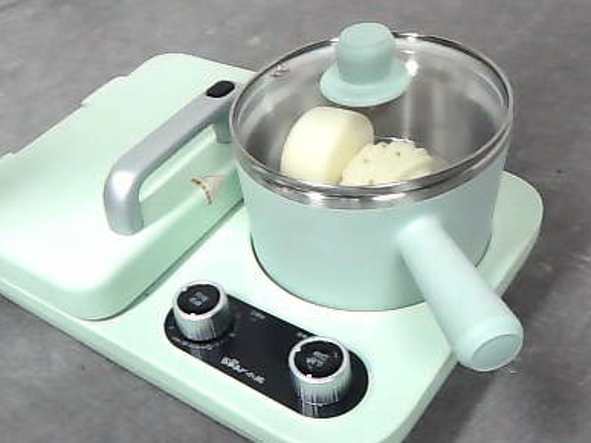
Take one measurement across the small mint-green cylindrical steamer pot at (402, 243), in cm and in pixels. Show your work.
True size ≈ 13.7 cm
Edges: (246, 204), (495, 194)
Size in pixels = √((495 - 246)² + (204 - 194)²) = 249 px
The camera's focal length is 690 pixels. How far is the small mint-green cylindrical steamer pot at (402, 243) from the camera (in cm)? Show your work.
Depth = focal length · true size / size in pixels = 690 · 13.7 / 249 = 38.0 cm
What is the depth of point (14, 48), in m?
0.843
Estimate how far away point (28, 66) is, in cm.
80.6
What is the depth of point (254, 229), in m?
0.424
